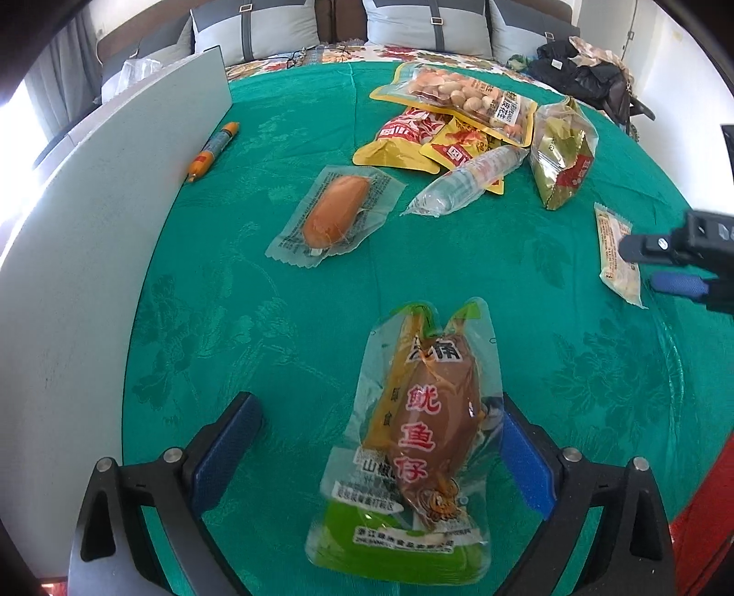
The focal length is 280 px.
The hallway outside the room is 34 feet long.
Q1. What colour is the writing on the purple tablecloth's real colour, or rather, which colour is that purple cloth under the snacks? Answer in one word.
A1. Green

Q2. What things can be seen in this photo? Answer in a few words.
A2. Snack packets, a marker-like stick, cushions, dark clothing, gripper jaws

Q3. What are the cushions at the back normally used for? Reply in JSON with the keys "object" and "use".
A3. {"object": "cushion", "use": "leaning or resting on for comfort"}

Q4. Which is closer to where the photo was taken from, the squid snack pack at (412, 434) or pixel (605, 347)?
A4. The squid snack pack at (412, 434)

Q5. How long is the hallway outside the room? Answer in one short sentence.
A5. The hallway is 34 feet long.

